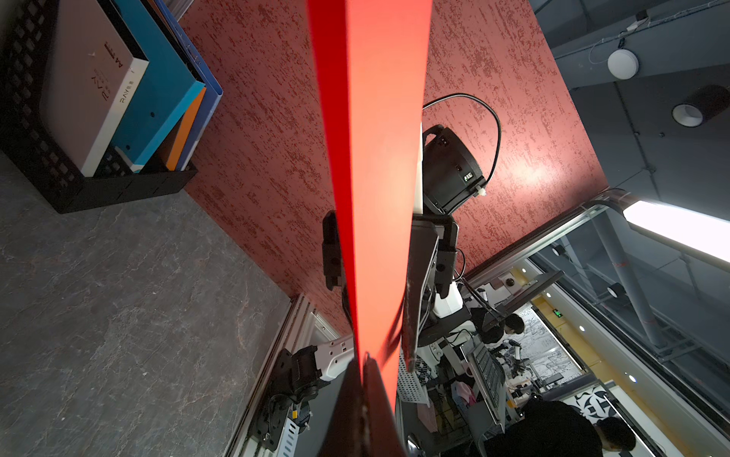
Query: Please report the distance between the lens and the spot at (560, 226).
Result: 723 mm
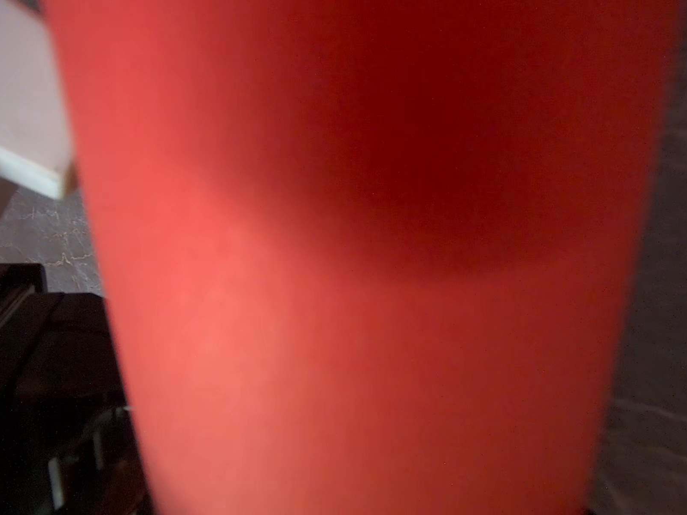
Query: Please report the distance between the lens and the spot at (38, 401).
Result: 62 mm
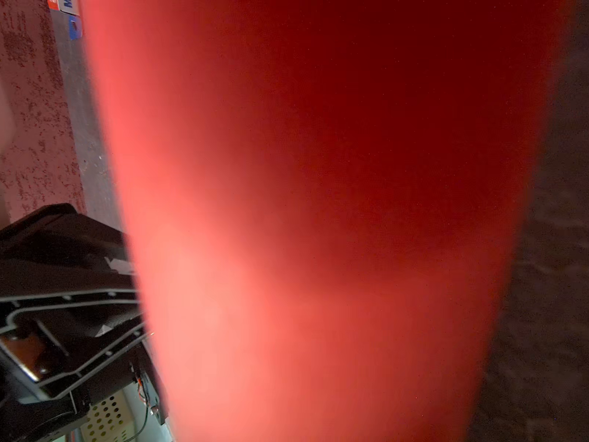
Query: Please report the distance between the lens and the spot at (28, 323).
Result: 117 mm
